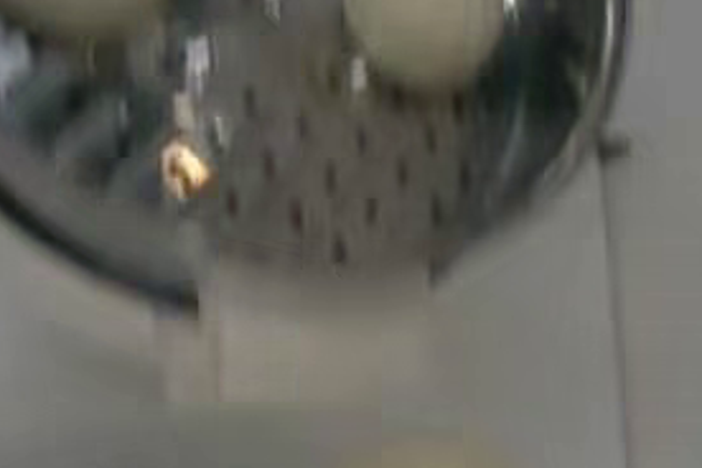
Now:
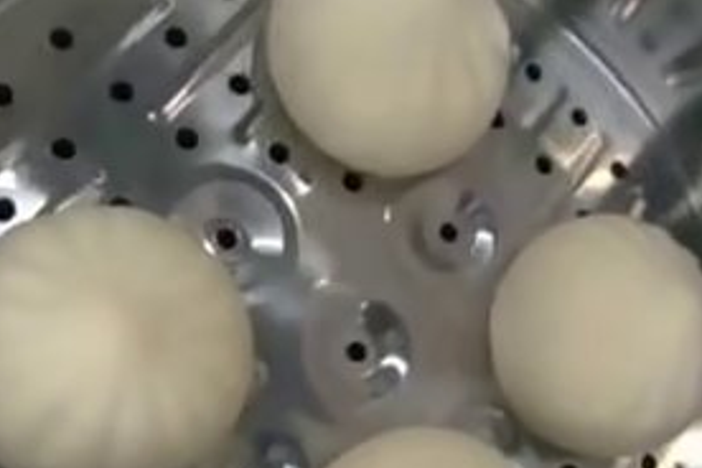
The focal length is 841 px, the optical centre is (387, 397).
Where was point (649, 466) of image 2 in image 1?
[458, 101]
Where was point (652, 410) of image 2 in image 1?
[446, 24]
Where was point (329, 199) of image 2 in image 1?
out of view
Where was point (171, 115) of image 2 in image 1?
out of view
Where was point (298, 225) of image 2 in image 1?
out of view
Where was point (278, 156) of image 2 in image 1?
out of view
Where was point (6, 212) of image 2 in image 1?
out of view
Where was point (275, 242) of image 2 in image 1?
out of view
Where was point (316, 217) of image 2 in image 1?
out of view
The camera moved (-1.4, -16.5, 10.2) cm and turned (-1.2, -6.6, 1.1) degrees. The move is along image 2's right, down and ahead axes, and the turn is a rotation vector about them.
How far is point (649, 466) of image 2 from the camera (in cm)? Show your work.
Match in image 1: (458, 101)
Lens distortion: small
With the camera's turn undone = (458, 101) rotated by (1.2, 6.6, -1.1) degrees = (552, 74)
Shift in y = 74 - 466 = -392 px
Pixels from centre = 74 - 397 = -323 px
Depth = (focal length * move down - pixels from centre * move ahead) / shift = (841 * (-16.5) - (-323) * 10.2) / (-392) = (-13876.5 - (-3294.6)) / (-392) = -10581.9 / (-392) = 27.0 cm
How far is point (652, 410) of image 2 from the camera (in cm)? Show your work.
Match in image 1: (446, 24)
Lens distortion: small
With the camera's turn undone = (446, 24) rotated by (1.2, 6.6, -1.1) degrees = (538, -5)
Shift in y = -5 - 410 = -415 px
Pixels from centre = -5 - 397 = -402 px
Depth = (focal length * move down - pixels from centre * move ahead) / shift = (841 * (-16.5) - (-402) * 10.2) / (-415) = (-13876.5 - (-4100.4)) / (-415) = -9776.1 / (-415) = 23.6 cm
